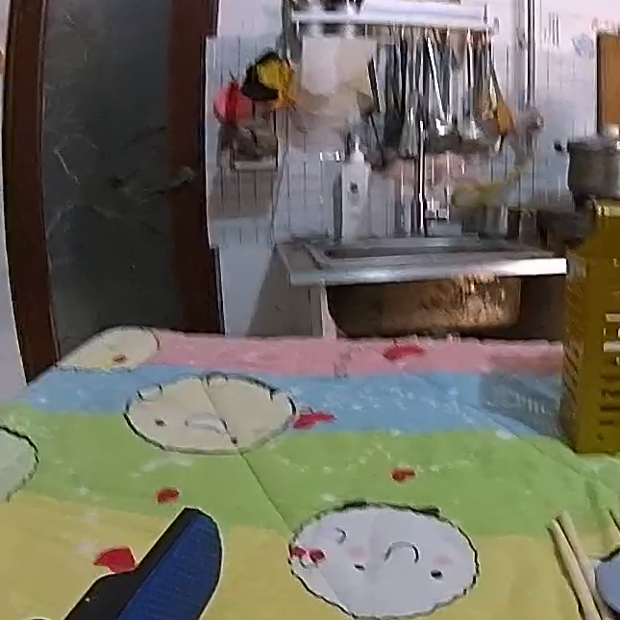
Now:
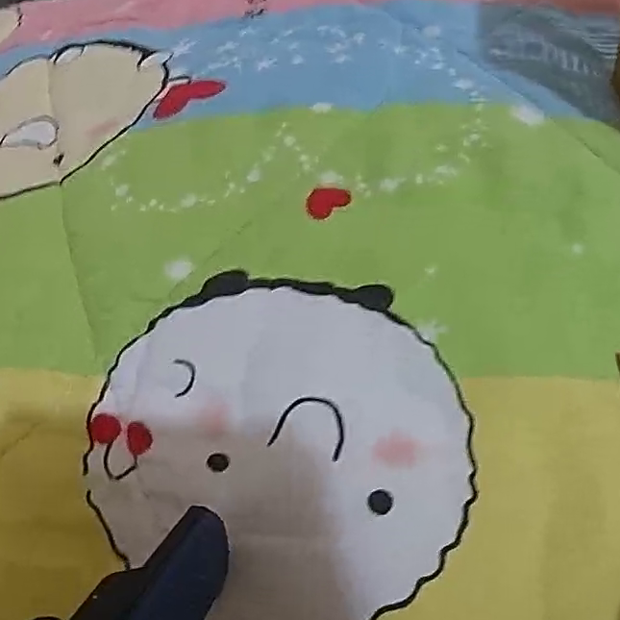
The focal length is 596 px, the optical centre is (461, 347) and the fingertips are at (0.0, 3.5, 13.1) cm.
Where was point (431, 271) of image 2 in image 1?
[456, 501]
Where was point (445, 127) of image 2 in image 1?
[462, 442]
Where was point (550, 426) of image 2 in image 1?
[514, 551]
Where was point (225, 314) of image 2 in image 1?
[356, 515]
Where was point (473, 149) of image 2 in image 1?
[476, 452]
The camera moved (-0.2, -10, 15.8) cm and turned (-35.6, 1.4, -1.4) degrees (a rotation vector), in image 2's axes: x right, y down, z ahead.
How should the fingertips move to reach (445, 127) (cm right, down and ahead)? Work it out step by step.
Match in image 1: (462, 442)
Lens distortion: too large to triangulate
Estimated depth ≈ 20.2 cm
Right of the camera ≈ -0.6 cm
Down from the camera ≈ -7.8 cm
From the fingertips = (right, down, depth) - fingertips = (-0.6, -7.8, 20.2) - (0.0, 3.5, 13.1) = (-0.6, -11.3, 7.1) cm
Between the fingers? no
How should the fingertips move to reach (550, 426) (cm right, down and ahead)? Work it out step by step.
Match in image 1: (514, 551)
Lens distortion: too large to triangulate
Estimated depth ≈ 13.4 cm
Right of the camera = (x - centre x) × depth / focal length = (550 - 461) × 13.4 / 596 = 2.0 cm
Down from the camera = (y - centre y) × depth / focal length = (426 - 347) × 13.4 / 596 = 1.8 cm
From the fingertips = (right, down, depth) - fingertips = (2.0, 1.8, 13.4) - (0.0, 3.5, 13.1) = (2.0, -1.7, 0.3) cm
Between the fingers? maybe
